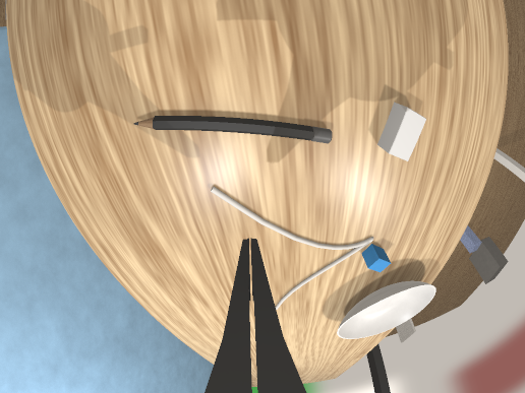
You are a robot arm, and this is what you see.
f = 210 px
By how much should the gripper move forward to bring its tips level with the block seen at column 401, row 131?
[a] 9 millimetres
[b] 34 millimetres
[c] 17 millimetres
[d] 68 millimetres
[b] 34 millimetres
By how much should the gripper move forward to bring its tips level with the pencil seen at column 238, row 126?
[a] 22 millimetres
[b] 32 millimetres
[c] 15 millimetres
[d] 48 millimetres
[d] 48 millimetres
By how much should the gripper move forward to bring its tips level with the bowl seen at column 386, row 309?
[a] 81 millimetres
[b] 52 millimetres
[b] 52 millimetres
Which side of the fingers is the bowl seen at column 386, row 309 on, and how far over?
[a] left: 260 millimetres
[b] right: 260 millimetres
[b] right: 260 millimetres
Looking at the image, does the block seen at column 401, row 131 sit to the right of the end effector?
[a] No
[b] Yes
[b] Yes
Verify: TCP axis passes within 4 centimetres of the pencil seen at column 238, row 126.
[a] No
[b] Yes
[a] No
